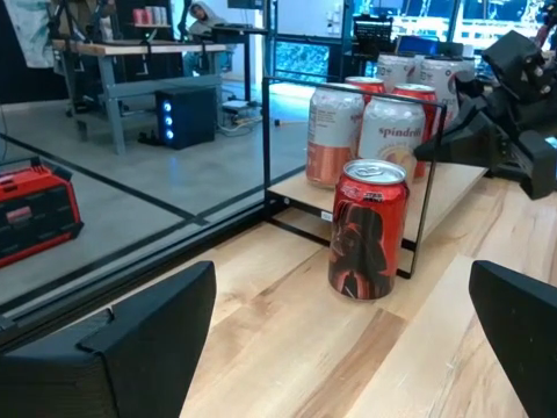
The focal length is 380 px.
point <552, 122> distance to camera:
32.2cm
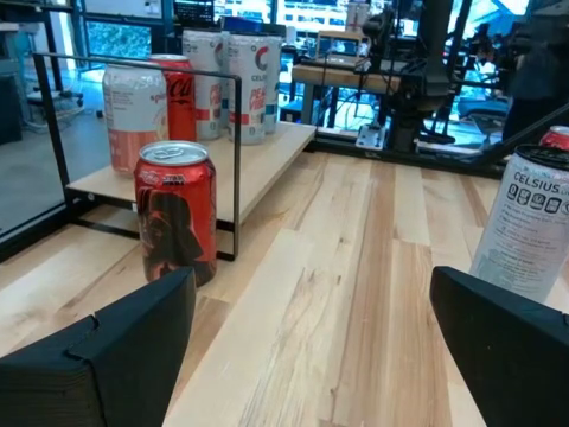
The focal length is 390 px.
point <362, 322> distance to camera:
32.1cm
